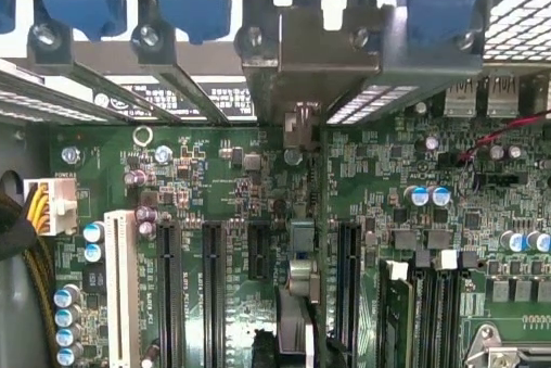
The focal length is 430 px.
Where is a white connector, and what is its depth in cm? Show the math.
Location: (120, 230)
Endpoints: (108, 308), (138, 306)
Apparent span = √((138 − 108)² + (308 − 306)²) = 30 px
Physical span ≈ 1.3 cm
Depth = focal length × physical span / apparent span = 430 × 1.3 / 30 = 18.6 cm
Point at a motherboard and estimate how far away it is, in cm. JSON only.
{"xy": [444, 266], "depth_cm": 17.9}
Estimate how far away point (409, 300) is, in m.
0.171
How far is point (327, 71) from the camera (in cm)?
8.9
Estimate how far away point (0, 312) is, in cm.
16.9
